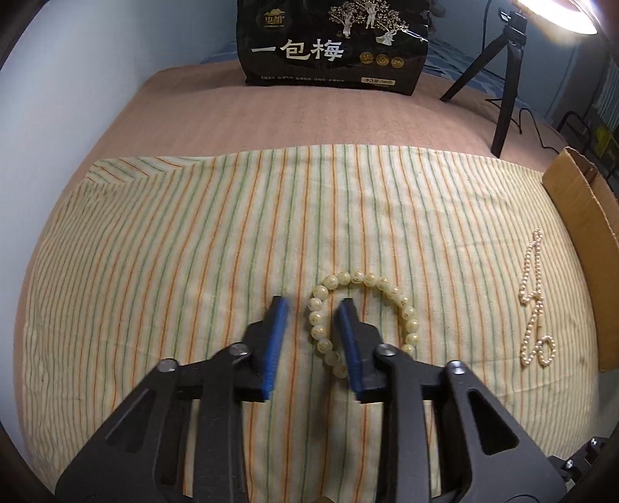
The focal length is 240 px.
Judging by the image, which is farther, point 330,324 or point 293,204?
point 293,204

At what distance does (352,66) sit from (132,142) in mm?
280

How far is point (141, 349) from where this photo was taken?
0.102 m

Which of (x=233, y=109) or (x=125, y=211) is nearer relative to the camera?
(x=125, y=211)

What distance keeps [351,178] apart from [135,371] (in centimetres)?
19.2

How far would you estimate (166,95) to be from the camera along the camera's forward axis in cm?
26.2

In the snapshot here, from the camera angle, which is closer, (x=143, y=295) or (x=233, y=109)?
(x=143, y=295)

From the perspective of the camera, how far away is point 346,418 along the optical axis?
9.2 cm

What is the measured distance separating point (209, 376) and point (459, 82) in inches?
16.22

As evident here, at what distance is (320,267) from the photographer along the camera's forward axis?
13.2 cm

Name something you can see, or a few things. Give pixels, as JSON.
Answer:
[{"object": "beaded bracelet", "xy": [361, 309]}]

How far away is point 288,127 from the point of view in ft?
0.671

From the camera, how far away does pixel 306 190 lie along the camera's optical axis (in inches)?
6.25

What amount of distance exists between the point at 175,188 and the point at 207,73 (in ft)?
0.922

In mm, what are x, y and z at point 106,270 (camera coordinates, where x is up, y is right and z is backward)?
(-18, -146, -123)

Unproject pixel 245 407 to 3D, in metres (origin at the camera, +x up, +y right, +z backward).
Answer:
(-0.080, -0.031, -0.094)

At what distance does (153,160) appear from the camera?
175mm

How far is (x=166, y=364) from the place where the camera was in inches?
2.45
